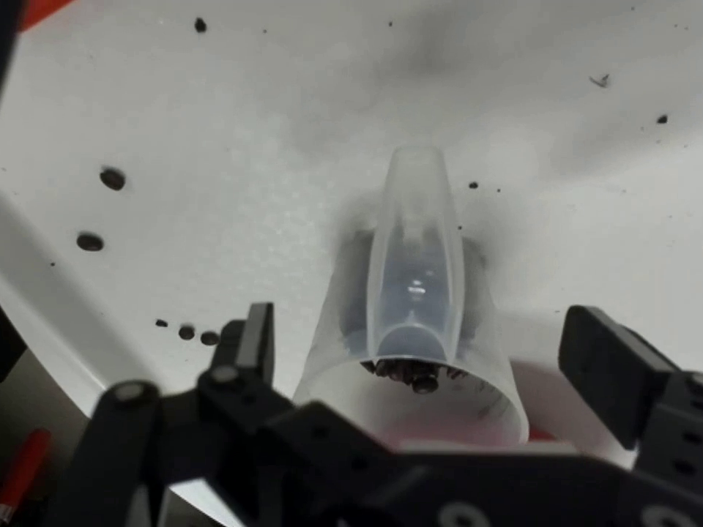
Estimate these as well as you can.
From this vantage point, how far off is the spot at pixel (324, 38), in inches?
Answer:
Approx. 7.9 inches.
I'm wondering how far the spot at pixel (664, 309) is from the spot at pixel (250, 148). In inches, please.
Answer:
Approx. 8.1 inches.
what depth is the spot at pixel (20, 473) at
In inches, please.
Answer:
Approx. 19.3 inches.
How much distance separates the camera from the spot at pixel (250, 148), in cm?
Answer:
Approx. 22.8 centimeters.
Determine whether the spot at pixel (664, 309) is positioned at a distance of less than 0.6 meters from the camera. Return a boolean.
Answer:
True
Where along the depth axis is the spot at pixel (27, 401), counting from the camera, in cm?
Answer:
Approx. 168.8 centimeters.
